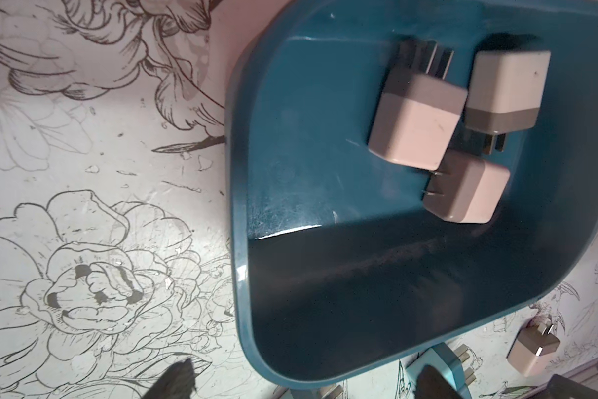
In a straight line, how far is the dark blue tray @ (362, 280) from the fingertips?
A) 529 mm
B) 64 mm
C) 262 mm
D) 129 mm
D
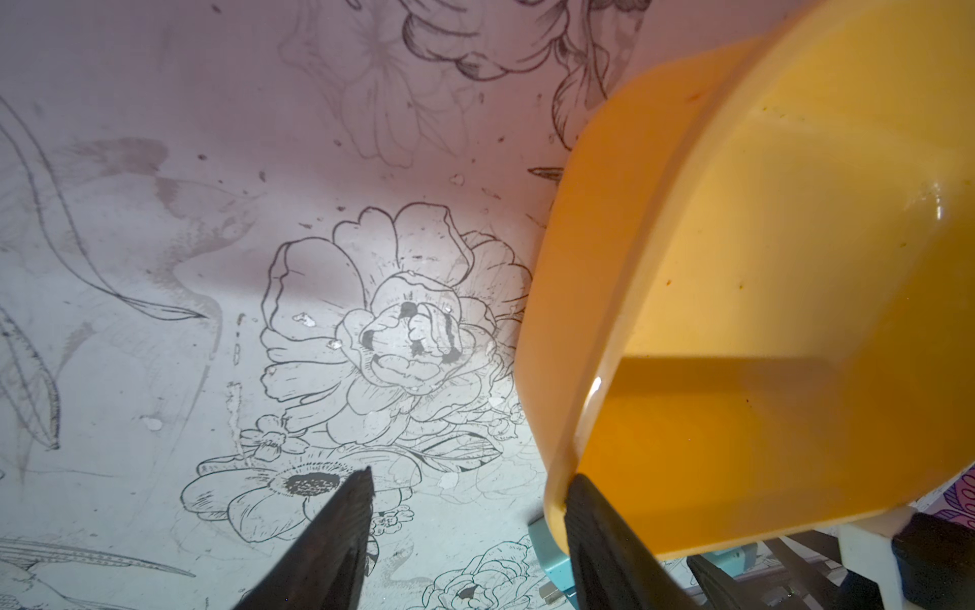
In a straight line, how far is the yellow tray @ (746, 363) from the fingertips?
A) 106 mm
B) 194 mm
B
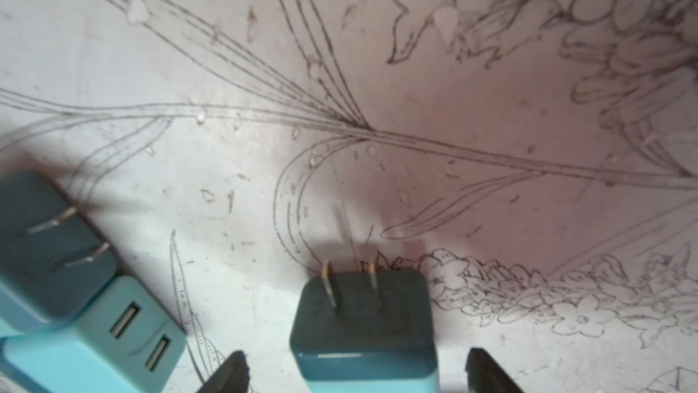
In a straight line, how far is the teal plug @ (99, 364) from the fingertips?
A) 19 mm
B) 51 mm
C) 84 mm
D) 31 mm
C
